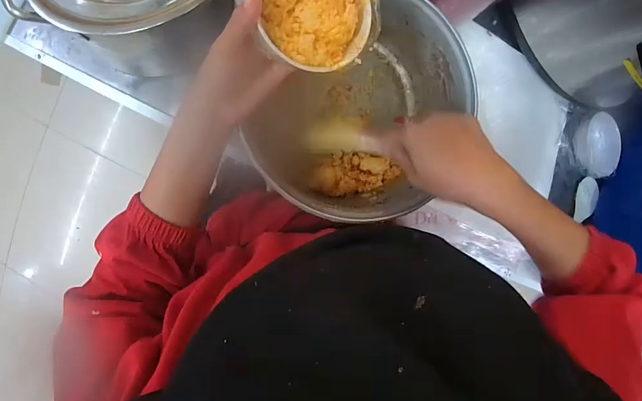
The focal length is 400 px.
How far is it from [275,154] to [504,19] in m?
0.395

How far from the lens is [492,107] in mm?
542

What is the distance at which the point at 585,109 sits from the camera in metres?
0.536

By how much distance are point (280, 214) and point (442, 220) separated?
0.222m

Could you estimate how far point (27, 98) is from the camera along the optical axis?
1052 millimetres

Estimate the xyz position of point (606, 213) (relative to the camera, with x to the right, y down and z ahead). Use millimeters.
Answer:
(490, 43, 559)

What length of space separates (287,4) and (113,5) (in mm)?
140

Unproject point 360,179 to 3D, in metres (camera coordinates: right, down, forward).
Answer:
(0.046, -0.024, 0.469)

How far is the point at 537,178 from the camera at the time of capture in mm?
558

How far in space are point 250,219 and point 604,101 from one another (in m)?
0.566

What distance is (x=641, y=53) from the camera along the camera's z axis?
12.24 inches

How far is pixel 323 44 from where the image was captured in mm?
273

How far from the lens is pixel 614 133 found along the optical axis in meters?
0.541

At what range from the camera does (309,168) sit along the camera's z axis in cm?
44.0

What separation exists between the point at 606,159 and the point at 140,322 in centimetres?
68.4

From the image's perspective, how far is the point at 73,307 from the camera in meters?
0.292

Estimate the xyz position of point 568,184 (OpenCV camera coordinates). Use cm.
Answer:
(41.2, -1.1, 57.6)

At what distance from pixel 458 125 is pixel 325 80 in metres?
0.209
